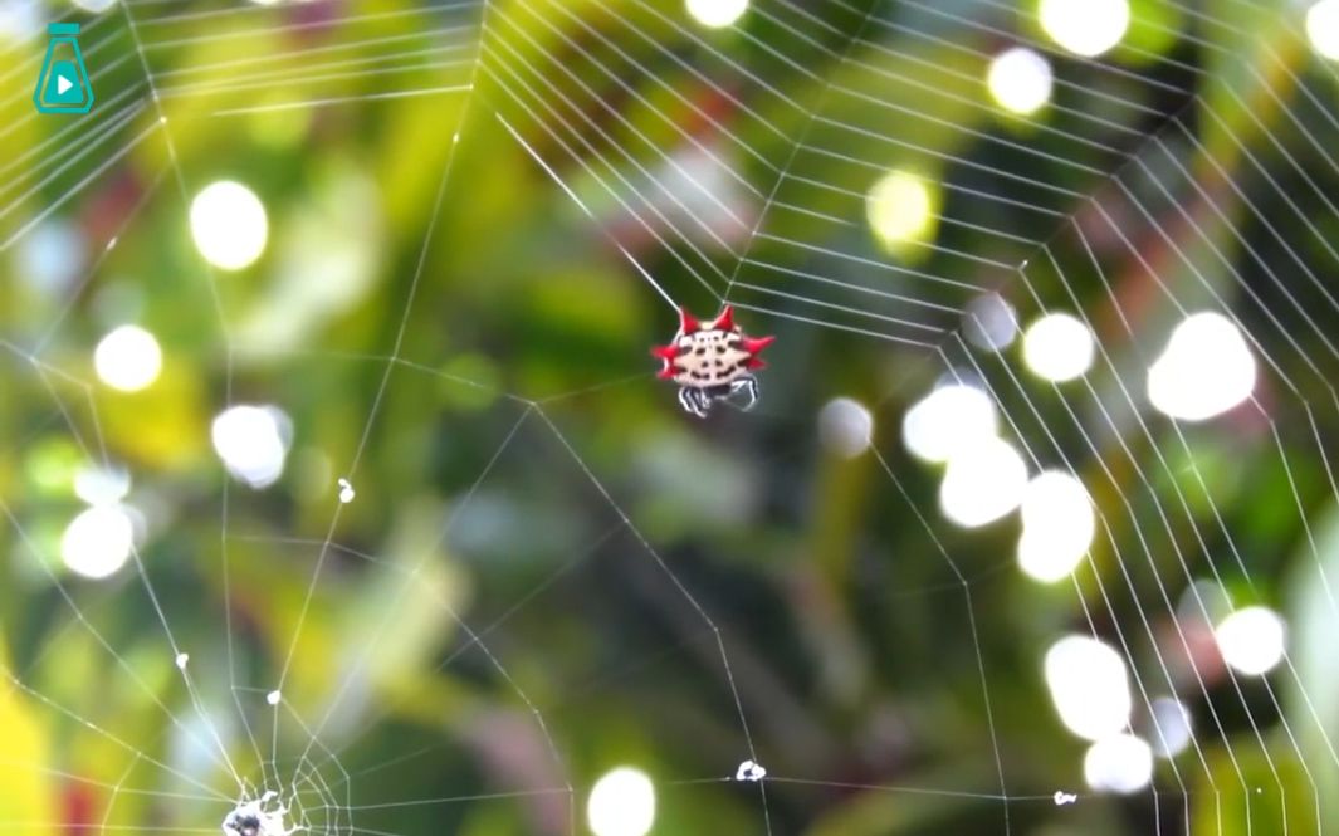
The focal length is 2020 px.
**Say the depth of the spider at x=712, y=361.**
about 17.8 centimeters

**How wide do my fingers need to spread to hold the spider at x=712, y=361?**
about 1.1 centimeters

